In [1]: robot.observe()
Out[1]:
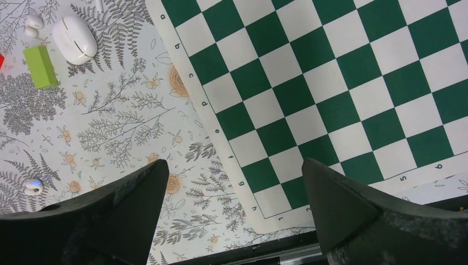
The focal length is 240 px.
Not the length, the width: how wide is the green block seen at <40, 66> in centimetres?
3.0 cm.
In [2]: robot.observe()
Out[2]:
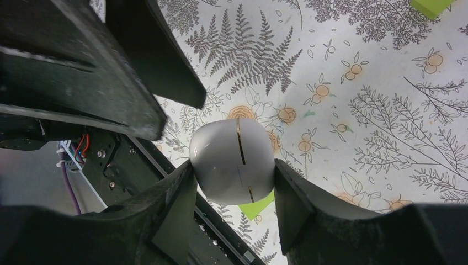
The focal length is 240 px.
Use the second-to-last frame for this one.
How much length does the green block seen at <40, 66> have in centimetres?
5.3 cm.
